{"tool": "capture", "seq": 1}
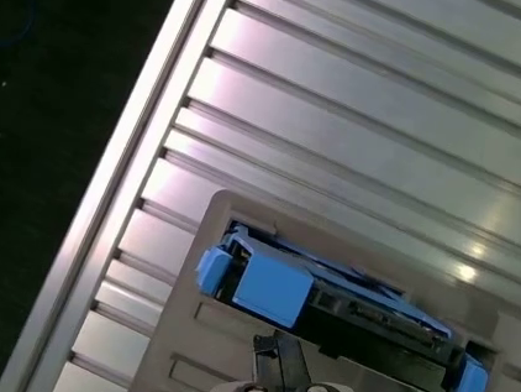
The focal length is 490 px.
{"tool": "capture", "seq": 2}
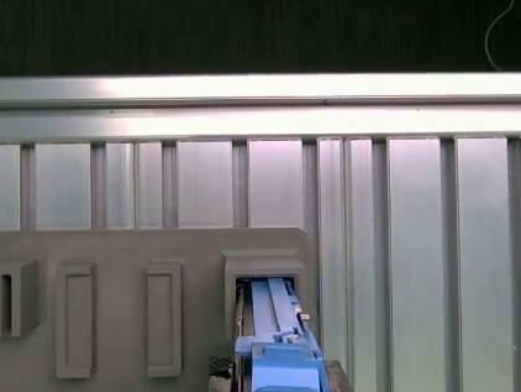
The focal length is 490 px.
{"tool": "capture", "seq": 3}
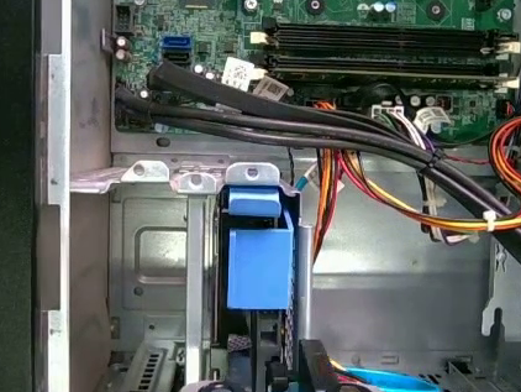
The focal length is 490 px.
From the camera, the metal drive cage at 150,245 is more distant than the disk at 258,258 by 0.152 m.
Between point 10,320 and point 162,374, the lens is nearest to point 10,320.
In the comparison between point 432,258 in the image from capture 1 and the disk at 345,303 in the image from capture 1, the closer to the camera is the disk at 345,303 in the image from capture 1.
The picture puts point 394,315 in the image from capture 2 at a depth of 0.284 m.
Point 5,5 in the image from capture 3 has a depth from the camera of 0.130 m.
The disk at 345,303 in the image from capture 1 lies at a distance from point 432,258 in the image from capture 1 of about 0.180 m.
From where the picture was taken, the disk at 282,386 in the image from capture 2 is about 0.120 m away.
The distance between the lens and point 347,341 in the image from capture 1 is 0.197 m.
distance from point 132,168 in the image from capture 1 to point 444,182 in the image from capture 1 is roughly 0.223 m
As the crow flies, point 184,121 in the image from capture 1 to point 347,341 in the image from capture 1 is 0.208 m.
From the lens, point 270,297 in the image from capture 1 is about 0.192 m away.
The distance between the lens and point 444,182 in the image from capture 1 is 0.353 m.
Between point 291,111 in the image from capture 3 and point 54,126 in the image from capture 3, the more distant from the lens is point 291,111 in the image from capture 3.
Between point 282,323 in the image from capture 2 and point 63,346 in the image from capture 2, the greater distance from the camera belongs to point 63,346 in the image from capture 2.
